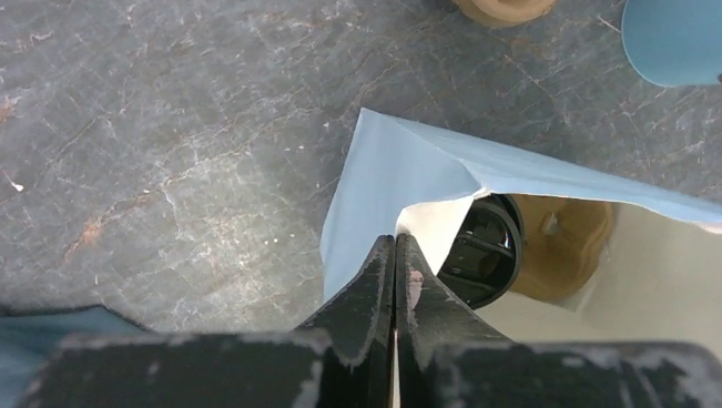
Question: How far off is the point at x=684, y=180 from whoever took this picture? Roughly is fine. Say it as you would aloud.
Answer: forty-two centimetres

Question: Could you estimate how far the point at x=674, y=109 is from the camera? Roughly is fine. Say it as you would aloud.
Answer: forty-one centimetres

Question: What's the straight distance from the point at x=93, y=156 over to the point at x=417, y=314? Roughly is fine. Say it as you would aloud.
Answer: thirty-five centimetres

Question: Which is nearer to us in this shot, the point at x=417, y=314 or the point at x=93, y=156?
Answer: the point at x=417, y=314

